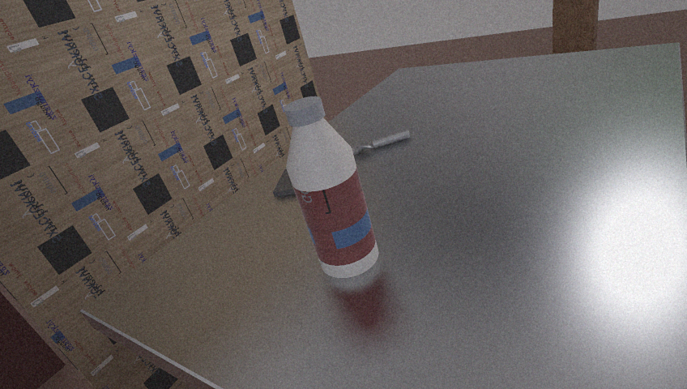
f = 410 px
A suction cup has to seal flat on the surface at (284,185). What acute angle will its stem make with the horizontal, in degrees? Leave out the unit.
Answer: 90
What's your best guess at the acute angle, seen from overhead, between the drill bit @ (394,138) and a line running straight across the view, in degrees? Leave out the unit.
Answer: 11
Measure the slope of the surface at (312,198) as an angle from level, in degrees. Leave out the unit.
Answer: 90
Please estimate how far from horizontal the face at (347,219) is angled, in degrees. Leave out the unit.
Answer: 90
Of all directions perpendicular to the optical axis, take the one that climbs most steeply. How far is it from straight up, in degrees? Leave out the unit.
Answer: 29
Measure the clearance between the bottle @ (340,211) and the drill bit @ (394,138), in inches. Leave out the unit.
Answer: 8
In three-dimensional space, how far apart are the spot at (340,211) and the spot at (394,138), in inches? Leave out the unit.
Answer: 11
